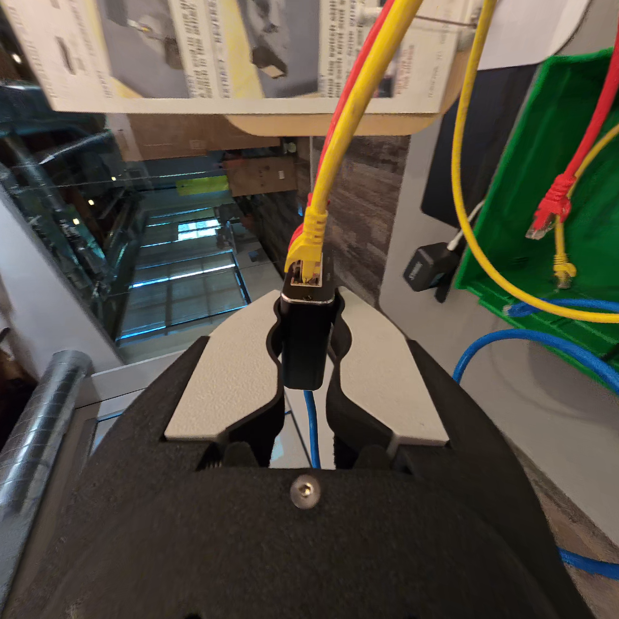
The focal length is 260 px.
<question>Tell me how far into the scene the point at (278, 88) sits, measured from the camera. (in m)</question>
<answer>Approximately 0.237m</answer>
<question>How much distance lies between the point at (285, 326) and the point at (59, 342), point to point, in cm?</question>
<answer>Approximately 348.2cm</answer>
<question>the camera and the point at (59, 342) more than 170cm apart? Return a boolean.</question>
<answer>True</answer>
